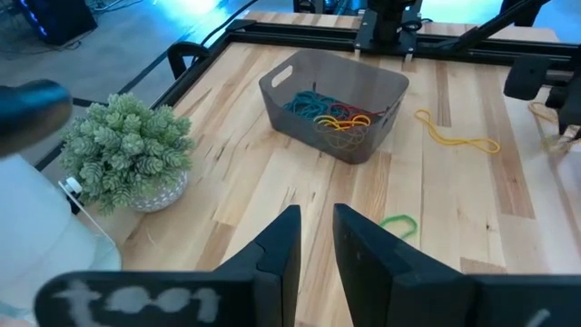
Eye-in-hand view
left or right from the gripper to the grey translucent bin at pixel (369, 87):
Right
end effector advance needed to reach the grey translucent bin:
39.8 cm
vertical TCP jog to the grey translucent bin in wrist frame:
Up 1.3 cm
